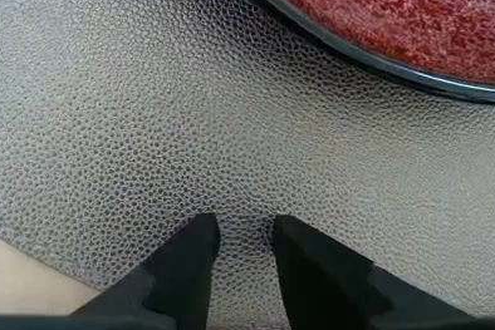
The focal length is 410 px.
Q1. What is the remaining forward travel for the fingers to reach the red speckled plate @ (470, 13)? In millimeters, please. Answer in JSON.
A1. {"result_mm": 18}

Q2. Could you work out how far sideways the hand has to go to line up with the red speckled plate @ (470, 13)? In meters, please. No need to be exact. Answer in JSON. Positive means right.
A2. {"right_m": 0.06}

